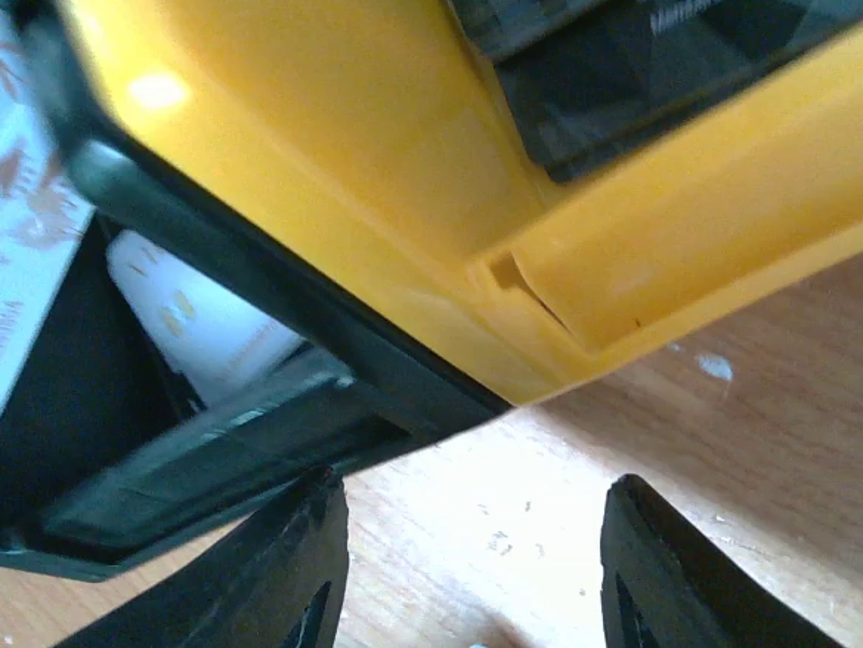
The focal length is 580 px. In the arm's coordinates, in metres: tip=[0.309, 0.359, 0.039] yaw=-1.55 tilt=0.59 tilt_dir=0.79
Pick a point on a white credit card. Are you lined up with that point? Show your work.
White credit card: pixel (212, 336)
Spot straight below the gripper: (539, 444)
Gap right in the image ~ -0.083 m
Gap up in the image ~ 0.020 m
Image right, in the arm's axes = (cos(yaw), sin(yaw)) = (cos(-1.55), sin(-1.55)) = (0.021, -1.000)
Image up, in the arm's axes = (-sin(yaw), cos(yaw)) = (1.000, 0.021)
Move = gap right * image right + gap up * image up = -0.083 * (0.021, -1.000) + 0.020 * (1.000, 0.021) = (0.018, 0.083) m
Target = tip + move = (0.309, 0.359) + (0.018, 0.083) = (0.327, 0.442) m
Distance to move = sqrt(0.018**2 + 0.083**2) = 0.085 m
Lined up (within 0.02 m)? 0.085 >= 0.02, so no
